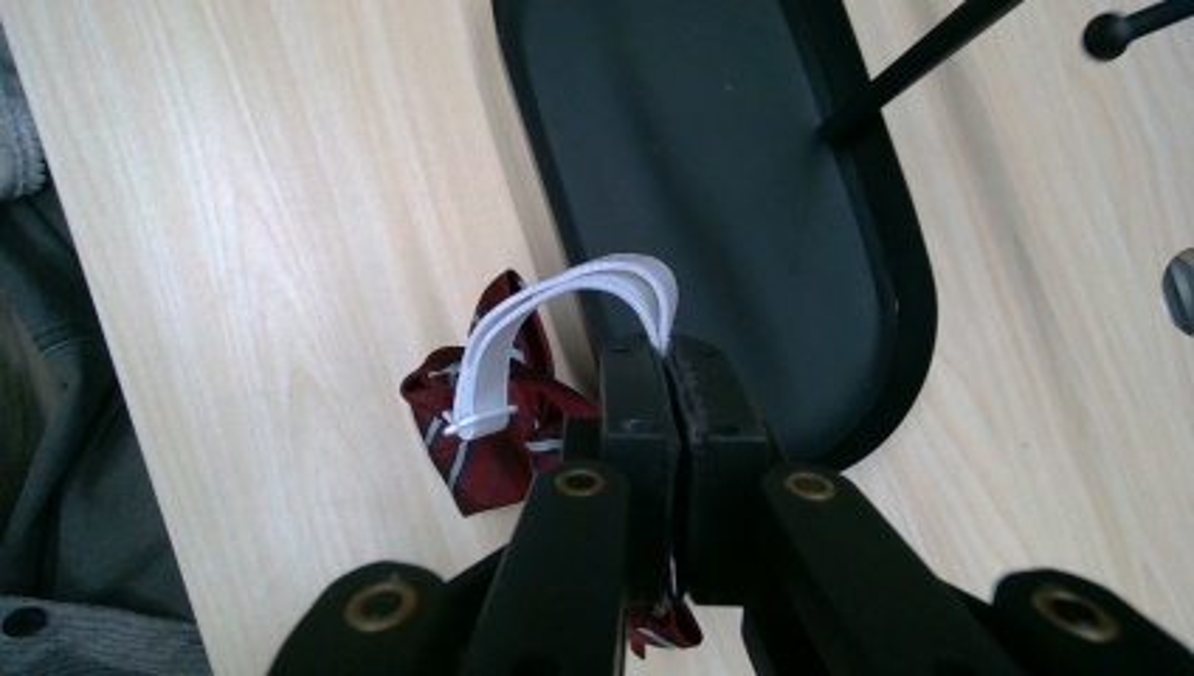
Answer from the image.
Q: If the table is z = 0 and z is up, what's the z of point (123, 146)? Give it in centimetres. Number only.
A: 0.0
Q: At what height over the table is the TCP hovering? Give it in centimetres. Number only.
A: 16.9
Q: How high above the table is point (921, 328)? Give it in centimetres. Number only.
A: 2.3
